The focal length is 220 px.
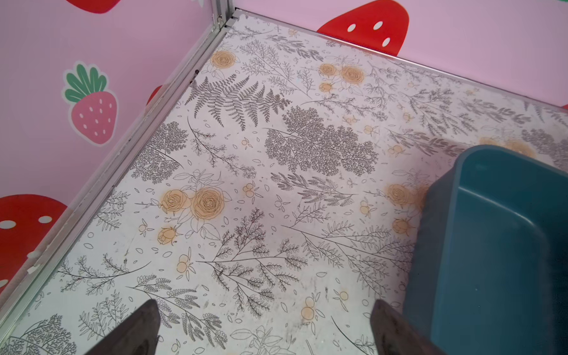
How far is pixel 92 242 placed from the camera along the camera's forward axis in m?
0.220

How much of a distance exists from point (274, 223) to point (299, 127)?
0.452 feet

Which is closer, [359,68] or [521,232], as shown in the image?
[521,232]

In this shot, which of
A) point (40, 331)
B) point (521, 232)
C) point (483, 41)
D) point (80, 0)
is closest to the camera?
point (40, 331)

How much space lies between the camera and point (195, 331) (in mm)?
195

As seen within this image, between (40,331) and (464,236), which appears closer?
(40,331)

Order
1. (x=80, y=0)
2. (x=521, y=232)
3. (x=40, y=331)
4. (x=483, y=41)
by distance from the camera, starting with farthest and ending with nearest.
1. (x=483, y=41)
2. (x=521, y=232)
3. (x=80, y=0)
4. (x=40, y=331)

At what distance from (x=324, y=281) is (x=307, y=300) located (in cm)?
2.5

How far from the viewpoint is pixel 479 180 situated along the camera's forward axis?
27.7 cm

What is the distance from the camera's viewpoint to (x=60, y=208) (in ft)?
0.787

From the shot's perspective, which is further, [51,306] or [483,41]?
[483,41]

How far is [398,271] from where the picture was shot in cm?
24.1

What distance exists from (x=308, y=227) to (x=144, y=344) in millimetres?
195

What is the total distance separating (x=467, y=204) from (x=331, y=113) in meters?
0.203

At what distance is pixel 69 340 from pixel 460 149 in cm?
50.5

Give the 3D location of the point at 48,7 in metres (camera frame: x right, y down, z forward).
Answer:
(-0.224, -0.152, 0.195)

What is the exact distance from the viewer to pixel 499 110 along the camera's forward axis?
0.374 meters

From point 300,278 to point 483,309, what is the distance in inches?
7.46

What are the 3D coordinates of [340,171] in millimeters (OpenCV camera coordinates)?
(72, -7, 290)

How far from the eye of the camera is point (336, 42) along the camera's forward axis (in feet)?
1.349

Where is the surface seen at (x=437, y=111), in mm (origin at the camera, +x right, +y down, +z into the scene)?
(235, -95, 358)

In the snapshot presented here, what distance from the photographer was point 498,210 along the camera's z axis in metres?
0.288

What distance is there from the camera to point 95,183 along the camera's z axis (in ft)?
0.824
